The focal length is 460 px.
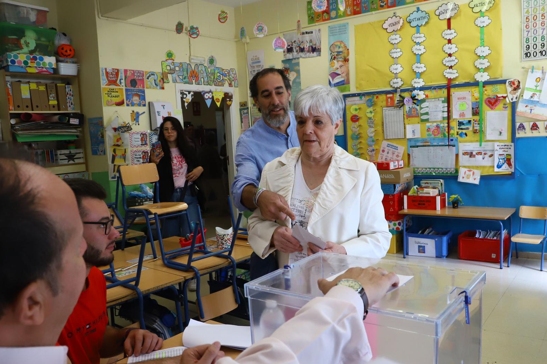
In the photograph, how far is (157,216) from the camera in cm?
331

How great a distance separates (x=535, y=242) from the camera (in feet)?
15.1

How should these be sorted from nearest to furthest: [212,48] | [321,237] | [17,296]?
[17,296] < [321,237] < [212,48]

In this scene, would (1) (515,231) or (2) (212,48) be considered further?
(2) (212,48)

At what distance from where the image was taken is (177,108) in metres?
6.27

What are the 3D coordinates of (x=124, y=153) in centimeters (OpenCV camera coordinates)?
(-182, -34, 568)

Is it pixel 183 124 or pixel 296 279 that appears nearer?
pixel 296 279

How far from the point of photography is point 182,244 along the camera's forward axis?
12.4ft

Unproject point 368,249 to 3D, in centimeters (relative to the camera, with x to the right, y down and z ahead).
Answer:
(36, 25, 170)

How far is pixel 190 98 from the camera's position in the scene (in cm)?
648

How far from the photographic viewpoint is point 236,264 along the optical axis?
3.87 m

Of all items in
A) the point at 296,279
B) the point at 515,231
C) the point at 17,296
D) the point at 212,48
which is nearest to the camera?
the point at 17,296

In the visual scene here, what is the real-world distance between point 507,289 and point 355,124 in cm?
289

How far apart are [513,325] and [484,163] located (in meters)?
2.41

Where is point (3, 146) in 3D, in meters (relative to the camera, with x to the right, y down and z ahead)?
(-0.40, -0.05, 0.69)

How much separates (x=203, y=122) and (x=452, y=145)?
4.77 meters

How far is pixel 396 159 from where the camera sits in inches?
231

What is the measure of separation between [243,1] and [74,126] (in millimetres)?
3096

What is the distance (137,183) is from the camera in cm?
485

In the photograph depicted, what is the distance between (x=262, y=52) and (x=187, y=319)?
4.70 m

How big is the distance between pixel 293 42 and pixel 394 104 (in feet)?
5.82

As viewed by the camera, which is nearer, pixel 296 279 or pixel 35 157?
pixel 35 157

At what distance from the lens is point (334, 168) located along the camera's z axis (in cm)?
182
